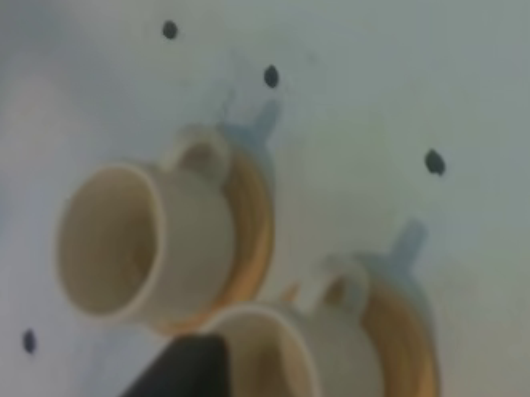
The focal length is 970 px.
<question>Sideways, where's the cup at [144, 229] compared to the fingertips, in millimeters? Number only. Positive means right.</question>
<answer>-84</answer>
